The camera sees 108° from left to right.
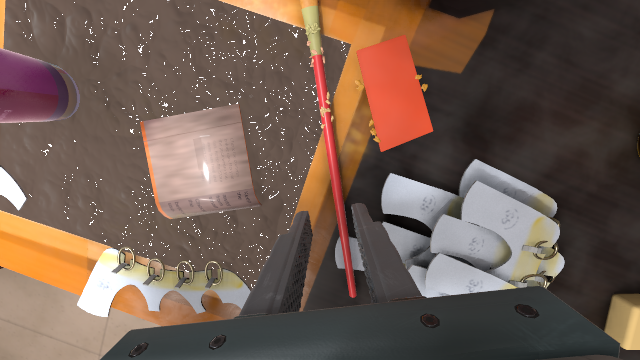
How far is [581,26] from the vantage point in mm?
194

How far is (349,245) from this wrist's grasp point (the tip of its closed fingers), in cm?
4.9

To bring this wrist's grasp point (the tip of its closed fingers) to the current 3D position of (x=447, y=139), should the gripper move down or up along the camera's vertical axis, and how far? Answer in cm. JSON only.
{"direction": "up", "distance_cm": 7.2}

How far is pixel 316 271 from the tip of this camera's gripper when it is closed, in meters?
0.082

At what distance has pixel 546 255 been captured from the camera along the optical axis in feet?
0.742

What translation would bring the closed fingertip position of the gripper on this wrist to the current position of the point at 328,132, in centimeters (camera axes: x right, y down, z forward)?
(-0.3, -7.8, 0.8)

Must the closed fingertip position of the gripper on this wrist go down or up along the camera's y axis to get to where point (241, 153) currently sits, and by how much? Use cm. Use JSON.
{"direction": "up", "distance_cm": 6.0}

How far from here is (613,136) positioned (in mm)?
211

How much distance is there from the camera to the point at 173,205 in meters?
0.233

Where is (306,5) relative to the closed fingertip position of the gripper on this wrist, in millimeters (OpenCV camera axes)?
(-21, -179, -10)

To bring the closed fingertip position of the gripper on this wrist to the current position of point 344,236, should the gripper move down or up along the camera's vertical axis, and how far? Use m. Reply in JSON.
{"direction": "down", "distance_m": 0.021}

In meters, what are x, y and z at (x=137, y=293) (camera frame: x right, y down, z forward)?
(-0.211, 0.131, 0.272)

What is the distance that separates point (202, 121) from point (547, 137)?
31.8 cm

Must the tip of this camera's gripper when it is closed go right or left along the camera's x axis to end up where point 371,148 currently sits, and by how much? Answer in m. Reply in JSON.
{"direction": "right", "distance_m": 0.039}

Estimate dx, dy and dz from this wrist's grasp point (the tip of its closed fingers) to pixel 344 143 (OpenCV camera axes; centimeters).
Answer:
(1.3, -7.0, 1.9)

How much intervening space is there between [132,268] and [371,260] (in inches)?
11.13

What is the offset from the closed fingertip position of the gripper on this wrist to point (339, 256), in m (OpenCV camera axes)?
(0.010, 0.045, 0.042)

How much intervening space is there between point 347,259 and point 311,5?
0.759 ft

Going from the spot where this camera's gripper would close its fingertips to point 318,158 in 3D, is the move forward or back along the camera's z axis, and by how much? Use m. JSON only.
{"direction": "forward", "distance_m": 0.023}

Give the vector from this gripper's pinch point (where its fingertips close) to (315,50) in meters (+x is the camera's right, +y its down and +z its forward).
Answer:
(-0.014, -0.144, -0.006)
